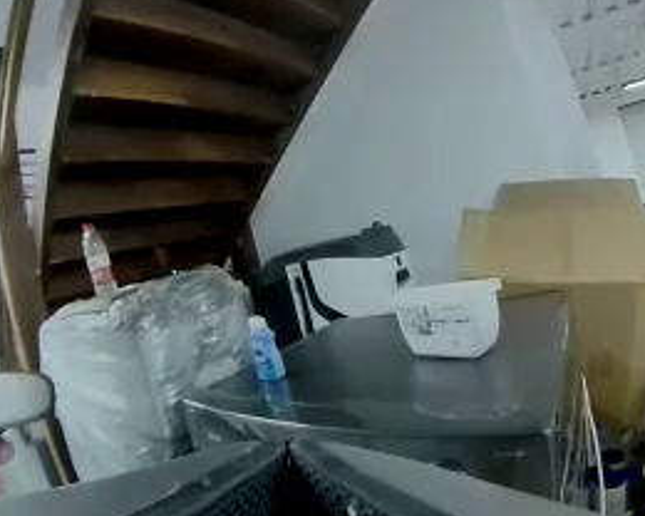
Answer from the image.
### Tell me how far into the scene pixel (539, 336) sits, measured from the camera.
about 49.5 cm

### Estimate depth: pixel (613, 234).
about 86.2 cm

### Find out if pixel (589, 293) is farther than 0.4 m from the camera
yes

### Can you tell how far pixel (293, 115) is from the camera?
about 191.8 cm

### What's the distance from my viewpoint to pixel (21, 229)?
about 135.3 cm

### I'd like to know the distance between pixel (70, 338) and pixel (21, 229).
about 86.1 cm

